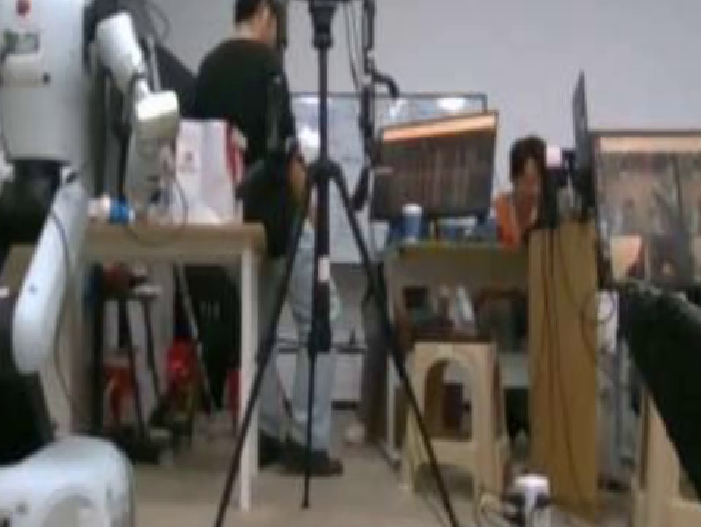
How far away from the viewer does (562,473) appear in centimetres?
228.9

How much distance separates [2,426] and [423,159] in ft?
5.575

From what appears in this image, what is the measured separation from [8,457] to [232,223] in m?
0.899

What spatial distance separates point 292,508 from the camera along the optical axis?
2.199 m

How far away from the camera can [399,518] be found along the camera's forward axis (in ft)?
7.041

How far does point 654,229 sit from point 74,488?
148.1cm

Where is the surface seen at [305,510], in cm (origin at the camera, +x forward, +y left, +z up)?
(220.2, 14.2, -57.2)

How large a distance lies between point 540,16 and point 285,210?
2.408 m

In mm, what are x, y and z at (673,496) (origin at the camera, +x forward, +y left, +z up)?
(1822, -760, -420)

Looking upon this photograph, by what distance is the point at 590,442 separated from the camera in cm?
219.7

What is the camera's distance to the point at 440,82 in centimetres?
423.8

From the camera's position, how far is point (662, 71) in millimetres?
4280

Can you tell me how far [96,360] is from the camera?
2453 mm

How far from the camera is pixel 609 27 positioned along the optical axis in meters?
4.287

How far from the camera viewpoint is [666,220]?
192.9 cm

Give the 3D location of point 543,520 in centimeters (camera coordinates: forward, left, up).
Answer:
(192.4, -48.8, -49.9)

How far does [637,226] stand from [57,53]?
1479mm
